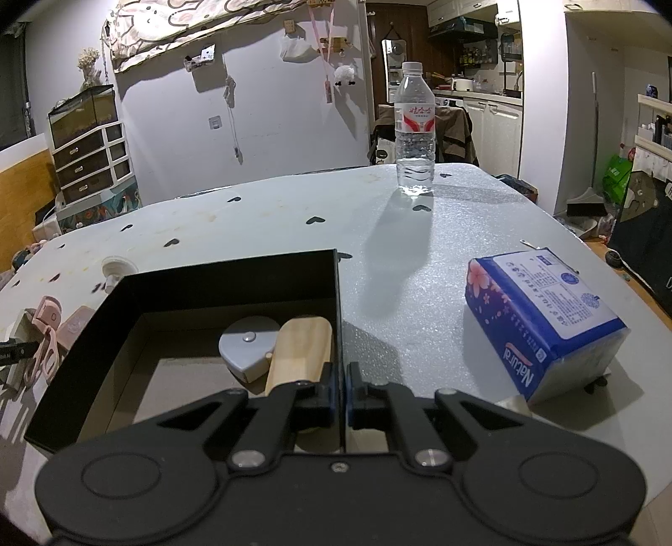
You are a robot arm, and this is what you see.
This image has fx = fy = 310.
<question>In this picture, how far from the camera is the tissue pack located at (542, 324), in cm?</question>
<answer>about 16.6 cm</answer>
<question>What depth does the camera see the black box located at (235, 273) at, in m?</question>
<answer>about 0.232 m</answer>
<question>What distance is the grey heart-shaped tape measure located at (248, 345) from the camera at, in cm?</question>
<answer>about 22.4 cm</answer>
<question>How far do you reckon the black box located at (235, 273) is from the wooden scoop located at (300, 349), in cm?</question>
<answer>about 8.0 cm</answer>
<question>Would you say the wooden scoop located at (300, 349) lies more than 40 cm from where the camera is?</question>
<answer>no</answer>
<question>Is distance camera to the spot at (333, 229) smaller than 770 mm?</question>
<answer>yes</answer>
